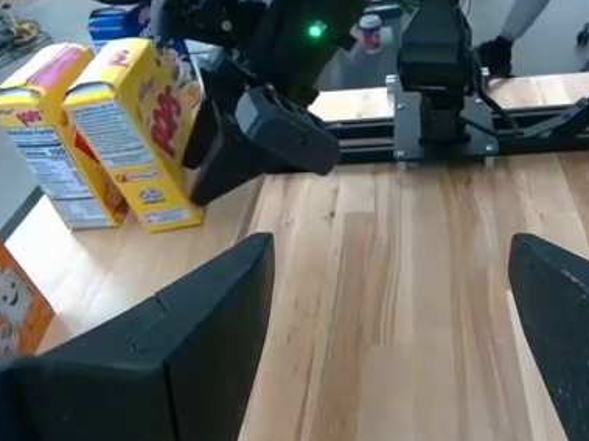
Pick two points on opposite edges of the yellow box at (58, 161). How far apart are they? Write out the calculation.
Real size ≈ 13.1 cm
Endpoints: (35, 56), (74, 228)
Size in pixels = √((74 - 35)² + (228 - 56)²) = 176 px
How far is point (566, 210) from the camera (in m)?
0.545
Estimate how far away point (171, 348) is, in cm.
6.0
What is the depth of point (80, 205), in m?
0.378
